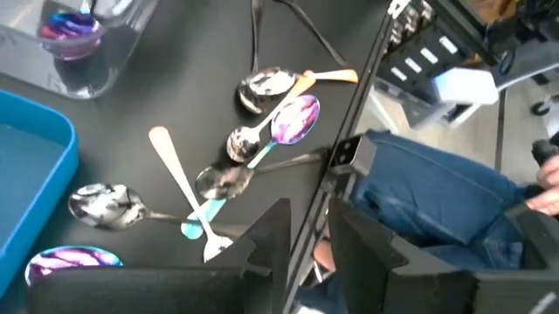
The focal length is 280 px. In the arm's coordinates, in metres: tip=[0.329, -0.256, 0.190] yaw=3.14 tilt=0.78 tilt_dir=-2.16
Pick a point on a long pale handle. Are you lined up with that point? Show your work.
Long pale handle: pixel (160, 136)
Spot straight below the gripper: (195, 228)
Gap right in the picture ≈ -0.041 m
Gap up in the picture ≈ 0.089 m
Picture right, in the arm's axes = (cos(yaw), sin(yaw)) = (cos(3.14), sin(3.14)) = (-1.000, 0.002)
Picture up, in the arm's axes = (-sin(yaw), cos(yaw)) = (-0.002, -1.000)
Move = gap right × picture right + gap up × picture up = -0.041 × (-1.000, 0.002) + 0.089 × (-0.002, -1.000) = (0.041, -0.089) m
New position = tip + move = (0.329, -0.256) + (0.041, -0.089) = (0.370, -0.345) m
Distance to move = √(0.041² + (-0.089)²) = 0.098 m
Lined up (within 0.02 m)? 0.098 ≥ 0.02, so no
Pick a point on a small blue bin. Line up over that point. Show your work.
Small blue bin: pixel (37, 131)
Spot straight below the gripper: (195, 228)
Gap right in the picture ≈ -0.135 m
Gap up in the picture ≈ 0.075 m
Picture right, in the arm's axes = (cos(yaw), sin(yaw)) = (cos(3.14), sin(3.14)) = (-1.000, 0.002)
Picture up, in the arm's axes = (-sin(yaw), cos(yaw)) = (-0.002, -1.000)
Move = gap right × picture right + gap up × picture up = -0.135 × (-1.000, 0.002) + 0.075 × (-0.002, -1.000) = (0.135, -0.075) m
New position = tip + move = (0.329, -0.256) + (0.135, -0.075) = (0.464, -0.331) m
Distance to move = √(0.135² + (-0.075)²) = 0.154 m
Already lined up (within 0.02 m)? 0.154 ≥ 0.02, so no
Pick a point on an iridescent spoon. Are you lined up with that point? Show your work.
Iridescent spoon: pixel (63, 257)
Spot straight below the gripper: (195, 228)
Gap right in the picture ≈ -0.100 m
Gap up in the picture ≈ -0.024 m
Picture right, in the arm's axes = (cos(yaw), sin(yaw)) = (cos(3.14), sin(3.14)) = (-1.000, 0.002)
Picture up, in the arm's axes = (-sin(yaw), cos(yaw)) = (-0.002, -1.000)
Move = gap right × picture right + gap up × picture up = -0.100 × (-1.000, 0.002) + (-0.024) × (-0.002, -1.000) = (0.100, 0.024) m
New position = tip + move = (0.329, -0.256) + (0.100, 0.024) = (0.429, -0.232) m
Distance to move = √(0.100² + 0.024²) = 0.103 m
Lined up (within 0.02 m)? 0.103 ≥ 0.02, so no
